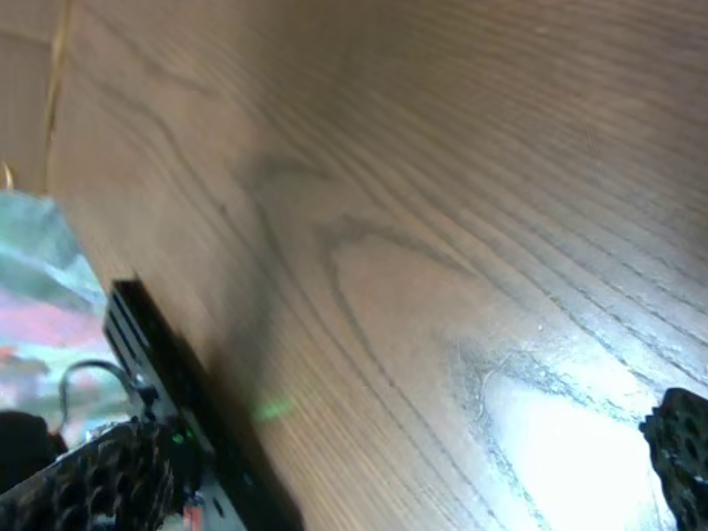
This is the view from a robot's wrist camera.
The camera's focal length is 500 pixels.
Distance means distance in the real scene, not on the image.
Please compute the straight-line distance between the spot at (68, 85) and the spot at (528, 80).
25.4 inches.
the depth at the spot at (437, 382)?
8.8 inches.
Farther one, the spot at (73, 39) or the spot at (225, 354)?
The spot at (73, 39).
